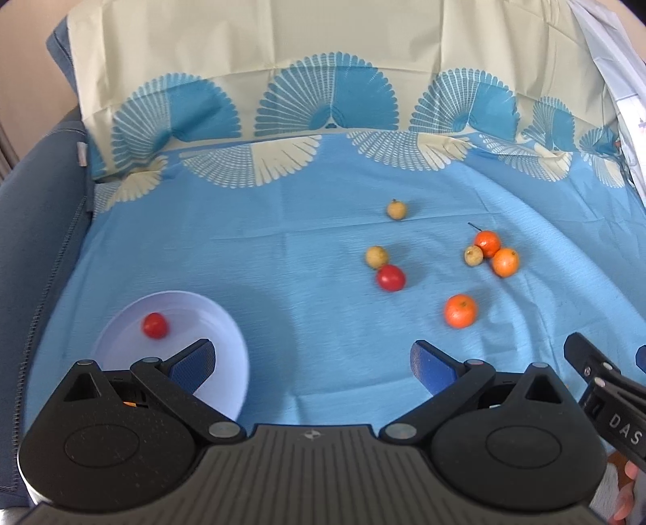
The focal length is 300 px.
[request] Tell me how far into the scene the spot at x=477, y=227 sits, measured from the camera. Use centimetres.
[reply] 38.9 centimetres
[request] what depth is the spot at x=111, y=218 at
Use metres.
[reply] 0.428 metres
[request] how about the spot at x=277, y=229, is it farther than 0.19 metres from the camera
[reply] yes
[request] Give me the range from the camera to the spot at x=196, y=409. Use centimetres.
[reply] 6.7 centimetres
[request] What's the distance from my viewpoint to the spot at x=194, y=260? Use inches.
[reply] 14.8 inches
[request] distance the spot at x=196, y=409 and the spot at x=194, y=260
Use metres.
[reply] 0.339 metres
